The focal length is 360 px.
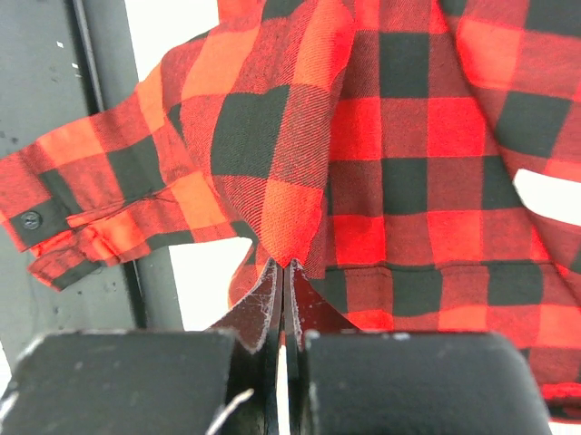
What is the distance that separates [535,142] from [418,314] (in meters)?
0.141

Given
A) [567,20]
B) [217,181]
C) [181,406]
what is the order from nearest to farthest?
[181,406] → [217,181] → [567,20]

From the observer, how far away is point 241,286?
250 millimetres

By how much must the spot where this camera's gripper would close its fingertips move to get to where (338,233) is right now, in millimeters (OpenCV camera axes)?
(38, -10, 109)

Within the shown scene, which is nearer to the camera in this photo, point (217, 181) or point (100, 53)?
point (217, 181)

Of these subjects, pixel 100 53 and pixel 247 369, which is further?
pixel 100 53

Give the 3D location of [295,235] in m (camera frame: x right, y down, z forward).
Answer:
(0.003, 0.007, 0.145)

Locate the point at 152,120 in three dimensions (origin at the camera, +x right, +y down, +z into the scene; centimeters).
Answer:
(-9.2, -6.6, 23.7)

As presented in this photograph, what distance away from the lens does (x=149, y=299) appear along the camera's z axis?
28.4 centimetres

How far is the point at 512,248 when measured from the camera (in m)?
0.262

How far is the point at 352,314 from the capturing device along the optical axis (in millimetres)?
275

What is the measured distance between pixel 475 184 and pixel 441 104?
62mm

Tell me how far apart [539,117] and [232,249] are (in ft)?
0.736

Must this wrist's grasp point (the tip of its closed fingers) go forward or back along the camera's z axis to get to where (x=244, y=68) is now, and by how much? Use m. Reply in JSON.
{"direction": "forward", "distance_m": 0.037}

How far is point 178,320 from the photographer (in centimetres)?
28.7

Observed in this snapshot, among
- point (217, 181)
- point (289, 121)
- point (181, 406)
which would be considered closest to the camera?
point (181, 406)

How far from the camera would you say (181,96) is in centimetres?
20.2

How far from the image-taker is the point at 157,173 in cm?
25.0

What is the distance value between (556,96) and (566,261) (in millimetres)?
113

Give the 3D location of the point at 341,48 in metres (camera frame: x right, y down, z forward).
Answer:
(0.024, -0.078, 0.162)

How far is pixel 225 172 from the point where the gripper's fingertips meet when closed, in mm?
55

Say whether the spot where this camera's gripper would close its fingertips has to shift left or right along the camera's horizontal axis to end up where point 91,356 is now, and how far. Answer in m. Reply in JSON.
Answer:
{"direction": "left", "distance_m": 0.017}

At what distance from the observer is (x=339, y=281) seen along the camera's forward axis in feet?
0.884

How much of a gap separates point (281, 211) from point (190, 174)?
0.401ft

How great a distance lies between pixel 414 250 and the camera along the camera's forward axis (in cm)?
26.0

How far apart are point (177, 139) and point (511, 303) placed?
0.263 meters
